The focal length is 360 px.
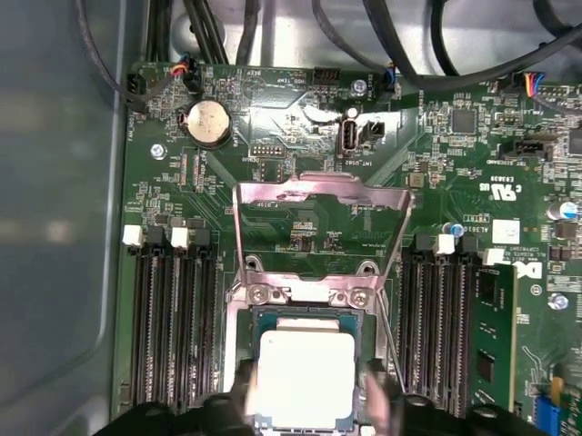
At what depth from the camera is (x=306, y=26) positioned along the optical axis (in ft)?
0.621

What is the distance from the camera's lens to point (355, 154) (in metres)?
0.174

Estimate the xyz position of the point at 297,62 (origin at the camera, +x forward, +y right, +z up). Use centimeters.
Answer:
(18.8, 0.4, 8.4)

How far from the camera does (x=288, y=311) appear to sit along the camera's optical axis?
166mm

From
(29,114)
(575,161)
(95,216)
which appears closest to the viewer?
(29,114)

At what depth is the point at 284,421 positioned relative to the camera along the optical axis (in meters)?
0.162

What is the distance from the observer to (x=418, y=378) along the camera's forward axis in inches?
6.66

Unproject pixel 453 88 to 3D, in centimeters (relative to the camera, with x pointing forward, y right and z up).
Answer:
(16.7, 7.6, 6.3)

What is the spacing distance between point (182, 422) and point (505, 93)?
196mm

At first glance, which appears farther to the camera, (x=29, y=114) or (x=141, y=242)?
(x=141, y=242)

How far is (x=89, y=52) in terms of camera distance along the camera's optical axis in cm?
14.2

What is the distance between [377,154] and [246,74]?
0.075 metres

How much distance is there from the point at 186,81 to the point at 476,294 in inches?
6.47

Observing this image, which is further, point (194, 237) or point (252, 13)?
point (252, 13)

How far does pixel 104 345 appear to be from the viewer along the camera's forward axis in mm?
164

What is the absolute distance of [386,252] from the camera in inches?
6.79

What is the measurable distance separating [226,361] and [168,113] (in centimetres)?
12.2
